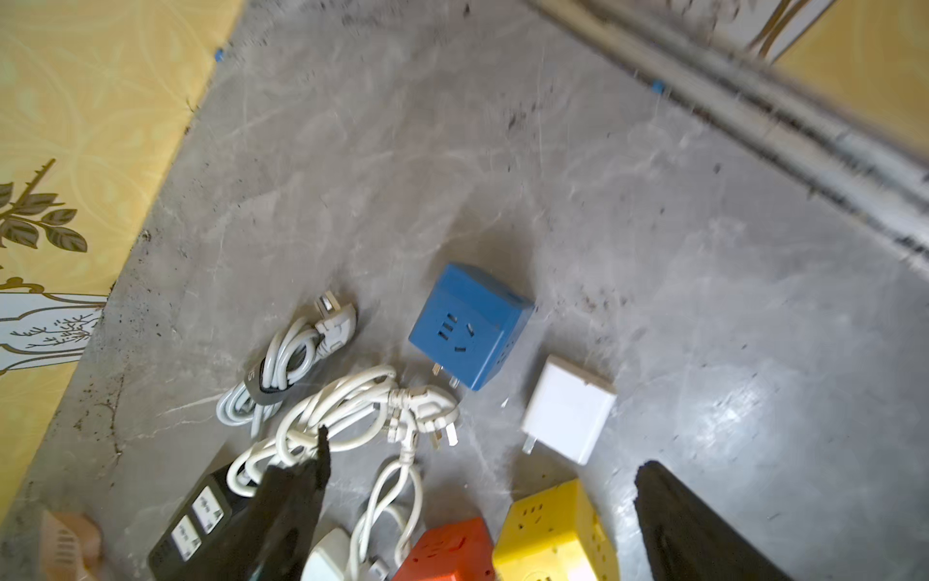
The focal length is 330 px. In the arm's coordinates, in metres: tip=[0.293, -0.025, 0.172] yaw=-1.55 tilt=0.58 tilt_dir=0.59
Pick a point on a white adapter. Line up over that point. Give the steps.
White adapter: at (572, 400)
Where the gripper would land: (541, 375)
Error right in the image ≈ 0.022 m
Error up in the image ≈ -0.013 m
Image right, in the arm's axes = (cos(yaw), sin(yaw)) = (cos(-1.55), sin(-1.55)) = (0.021, -1.000)
Image up, in the arm's axes = (-sin(yaw), cos(yaw)) = (1.000, 0.021)
Move = error right × image right + error up × image up = 0.022 × (0.021, -1.000) + (-0.013) × (1.000, 0.021) = (-0.013, -0.022) m
Target = tip + move = (0.293, -0.025) + (-0.013, -0.022) = (0.280, -0.047) m
Distance to move = √((-0.013)² + (-0.022)²) = 0.026 m
Lined up before moving (within 0.02 m)? 0.026 ≥ 0.02, so no
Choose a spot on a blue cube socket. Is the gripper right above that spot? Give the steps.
Blue cube socket: at (472, 319)
Where the gripper would land: (541, 375)
Error right in the image ≈ -0.038 m
Error up in the image ≈ 0.037 m
Image right, in the arm's axes = (cos(yaw), sin(yaw)) = (cos(-1.55), sin(-1.55)) = (0.021, -1.000)
Image up, in the arm's axes = (-sin(yaw), cos(yaw)) = (1.000, 0.021)
Move = error right × image right + error up × image up = -0.038 × (0.021, -1.000) + 0.037 × (1.000, 0.021) = (0.036, 0.039) m
Target = tip + move = (0.293, -0.025) + (0.036, 0.039) = (0.329, 0.014) m
Distance to move = √(0.036² + 0.039²) = 0.053 m
Lined up (within 0.02 m)? 0.053 ≥ 0.02, so no
